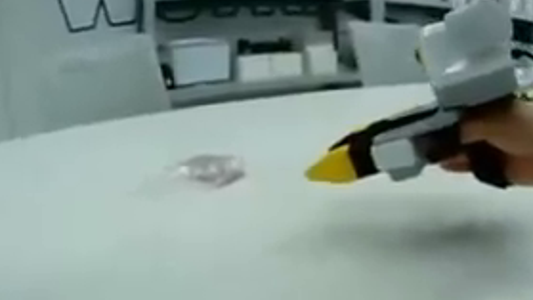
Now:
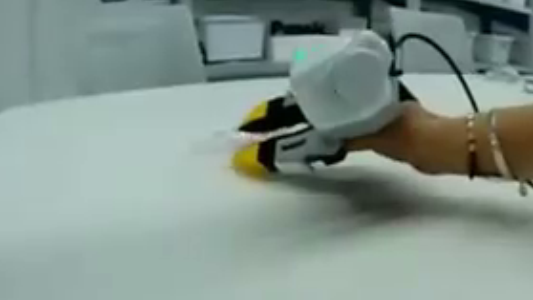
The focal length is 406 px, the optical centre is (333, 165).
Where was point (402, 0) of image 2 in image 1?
[366, 12]
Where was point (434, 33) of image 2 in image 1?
[400, 42]
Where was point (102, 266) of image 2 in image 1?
out of view
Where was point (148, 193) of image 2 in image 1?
[101, 231]
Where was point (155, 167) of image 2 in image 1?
[111, 203]
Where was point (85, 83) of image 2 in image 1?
[54, 116]
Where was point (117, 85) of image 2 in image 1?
[85, 116]
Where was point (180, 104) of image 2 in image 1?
[142, 135]
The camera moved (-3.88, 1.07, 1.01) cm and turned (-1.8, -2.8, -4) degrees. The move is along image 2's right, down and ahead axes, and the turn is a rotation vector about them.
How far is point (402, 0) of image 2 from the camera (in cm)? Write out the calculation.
Same point in image 1: (366, 12)
Lens distortion: too large to triangulate
Depth by eye ≈ 292.0 cm
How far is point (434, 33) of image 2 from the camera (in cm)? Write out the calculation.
Same point in image 1: (400, 42)
Lens distortion: too large to triangulate
Depth by eye ≈ 154.7 cm
